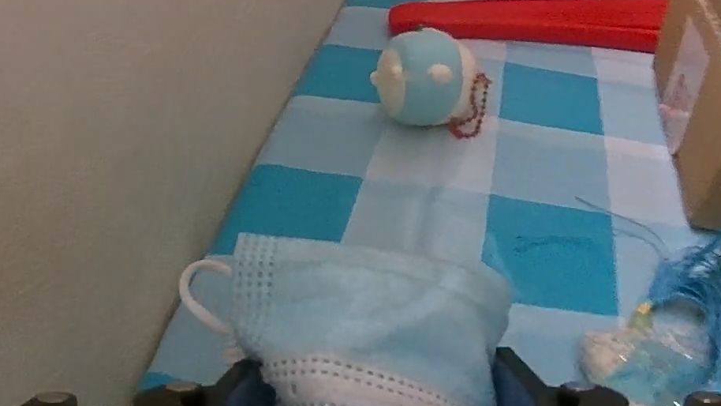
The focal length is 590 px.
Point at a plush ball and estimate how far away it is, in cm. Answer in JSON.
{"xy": [422, 75], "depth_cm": 25.4}
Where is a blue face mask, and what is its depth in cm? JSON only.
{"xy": [374, 346], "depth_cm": 12.3}
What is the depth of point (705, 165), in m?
0.224
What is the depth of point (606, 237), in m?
0.234
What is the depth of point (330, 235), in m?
0.238
